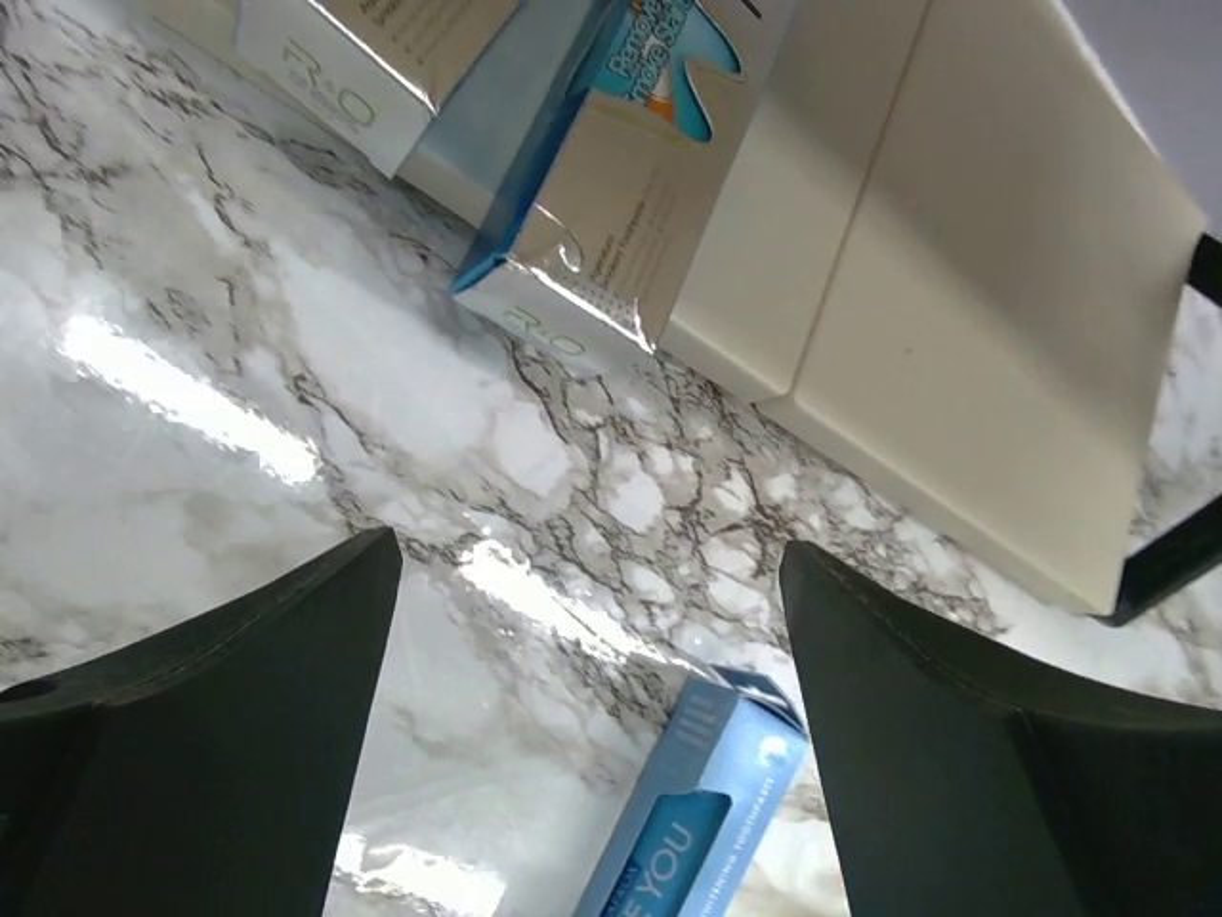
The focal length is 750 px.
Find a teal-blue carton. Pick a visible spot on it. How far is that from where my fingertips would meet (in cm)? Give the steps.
Where the fingertips would meet: at (584, 562), depth ~ 14.9 cm
Teal-blue carton: at (718, 772), depth ~ 24.2 cm
Forward = object depth - fingertip depth = 24.2 - 14.9 = 9.3 cm
Right of the fingertips ~ 4.0 cm
Down from the fingertips ~ 8.0 cm
Straight-line distance = sqrt(forward**2 + right**2 + down**2) = sqrt(9.3**2 + 4.0**2 + 8.0**2) = 12.9 cm
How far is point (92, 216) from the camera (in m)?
0.20
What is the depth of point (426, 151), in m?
0.21
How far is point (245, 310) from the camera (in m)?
0.21
